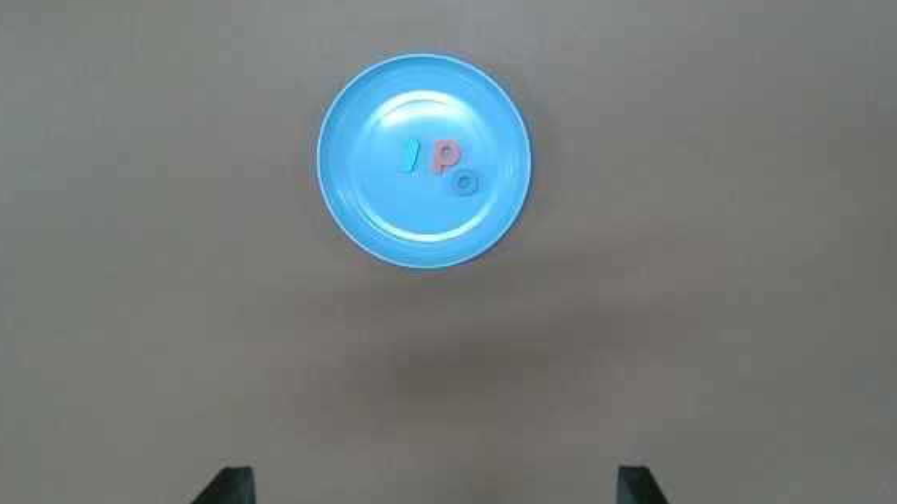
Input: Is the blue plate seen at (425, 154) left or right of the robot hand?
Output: left
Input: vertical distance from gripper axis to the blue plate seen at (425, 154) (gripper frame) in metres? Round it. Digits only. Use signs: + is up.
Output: 0.11
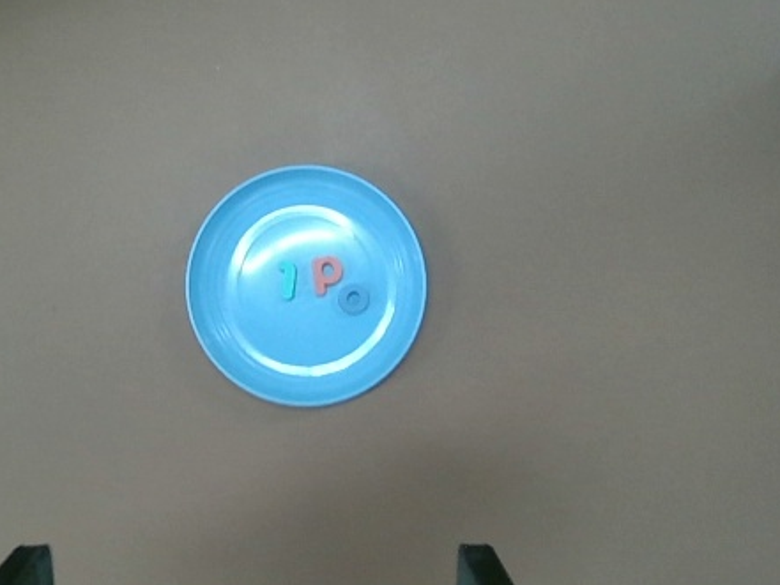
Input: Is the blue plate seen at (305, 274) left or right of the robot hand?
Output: right
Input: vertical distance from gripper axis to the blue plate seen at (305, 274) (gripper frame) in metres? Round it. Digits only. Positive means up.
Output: 0.05
